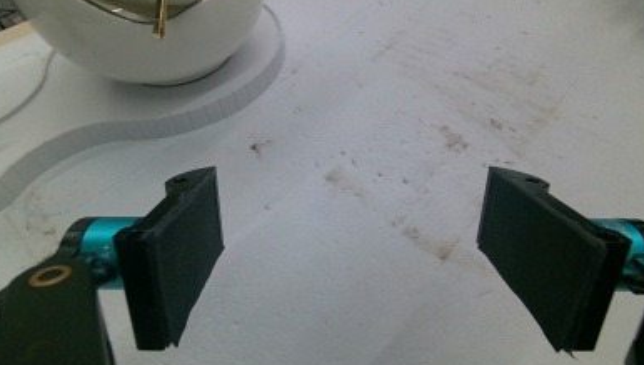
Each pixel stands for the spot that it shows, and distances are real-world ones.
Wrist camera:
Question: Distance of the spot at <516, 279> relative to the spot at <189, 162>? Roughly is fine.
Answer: Close to 18 cm.

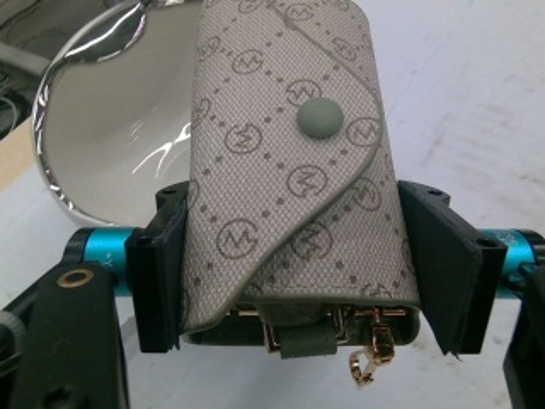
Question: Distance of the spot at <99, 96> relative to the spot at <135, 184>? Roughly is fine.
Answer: Close to 5 cm.

